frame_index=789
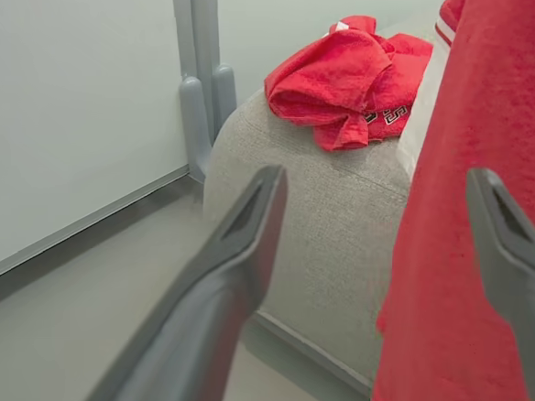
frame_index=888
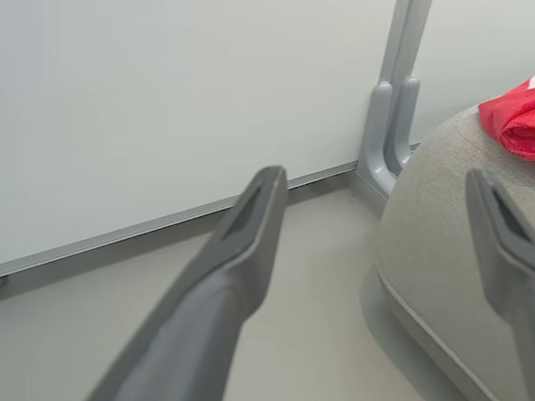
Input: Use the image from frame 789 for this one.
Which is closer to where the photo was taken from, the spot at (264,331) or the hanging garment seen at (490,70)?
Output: The nearer one is the hanging garment seen at (490,70).
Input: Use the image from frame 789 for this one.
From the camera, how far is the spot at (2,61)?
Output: I'd say 54.2 centimetres.
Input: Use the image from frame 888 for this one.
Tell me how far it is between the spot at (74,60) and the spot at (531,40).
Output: Looks like 86.1 centimetres.
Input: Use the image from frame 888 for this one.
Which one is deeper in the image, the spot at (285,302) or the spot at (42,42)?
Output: The spot at (285,302) sits farther back.
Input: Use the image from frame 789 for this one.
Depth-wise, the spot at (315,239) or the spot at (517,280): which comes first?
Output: It's the spot at (517,280).
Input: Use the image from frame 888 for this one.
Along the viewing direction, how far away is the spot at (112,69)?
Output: About 50.8 centimetres from the camera.
